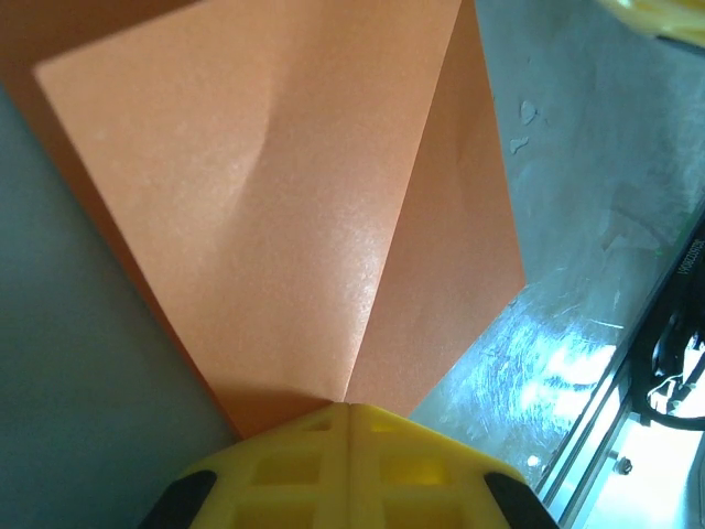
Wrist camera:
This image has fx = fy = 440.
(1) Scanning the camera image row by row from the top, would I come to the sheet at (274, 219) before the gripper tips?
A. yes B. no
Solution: A. yes
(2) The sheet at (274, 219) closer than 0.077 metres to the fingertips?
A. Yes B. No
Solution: A. Yes
